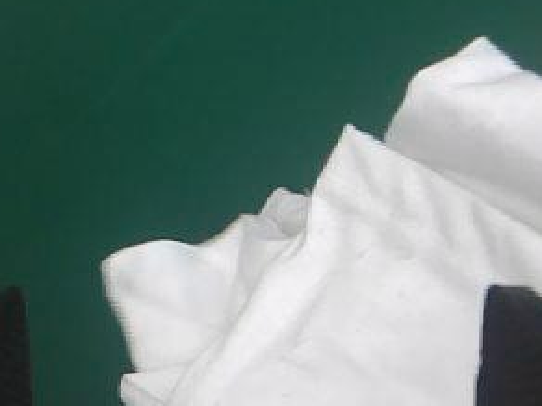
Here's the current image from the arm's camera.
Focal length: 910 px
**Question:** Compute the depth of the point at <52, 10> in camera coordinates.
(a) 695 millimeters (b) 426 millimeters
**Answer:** b

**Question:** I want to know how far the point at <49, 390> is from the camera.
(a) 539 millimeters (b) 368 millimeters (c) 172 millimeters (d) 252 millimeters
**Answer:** b

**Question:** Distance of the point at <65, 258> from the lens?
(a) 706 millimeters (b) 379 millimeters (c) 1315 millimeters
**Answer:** b

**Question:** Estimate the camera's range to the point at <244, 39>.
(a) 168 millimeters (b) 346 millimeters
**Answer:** b

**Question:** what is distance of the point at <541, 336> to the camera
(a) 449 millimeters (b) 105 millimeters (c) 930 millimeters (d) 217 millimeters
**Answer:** b

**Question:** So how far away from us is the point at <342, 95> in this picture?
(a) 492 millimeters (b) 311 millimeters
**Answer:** b

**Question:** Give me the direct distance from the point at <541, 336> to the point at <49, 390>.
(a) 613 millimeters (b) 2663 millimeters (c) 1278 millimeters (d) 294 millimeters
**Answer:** d

